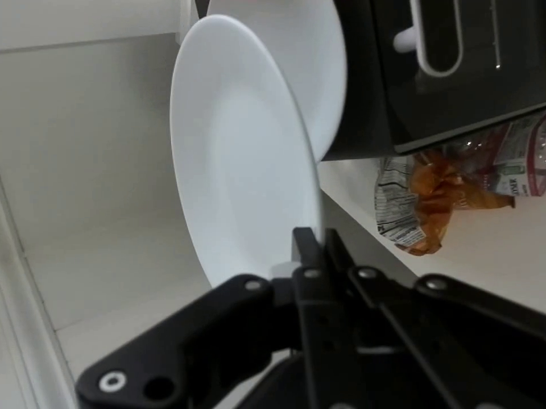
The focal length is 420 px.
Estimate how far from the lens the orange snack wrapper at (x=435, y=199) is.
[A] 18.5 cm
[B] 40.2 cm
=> B
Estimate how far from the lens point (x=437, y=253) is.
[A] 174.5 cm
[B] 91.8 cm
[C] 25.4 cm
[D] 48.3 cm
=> D
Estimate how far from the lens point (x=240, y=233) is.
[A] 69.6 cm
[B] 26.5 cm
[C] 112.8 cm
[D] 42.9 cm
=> B
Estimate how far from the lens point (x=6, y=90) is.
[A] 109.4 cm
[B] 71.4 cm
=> B
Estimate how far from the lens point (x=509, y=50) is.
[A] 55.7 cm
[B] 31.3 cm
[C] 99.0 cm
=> B
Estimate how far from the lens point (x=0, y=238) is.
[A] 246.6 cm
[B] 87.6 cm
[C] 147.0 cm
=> B
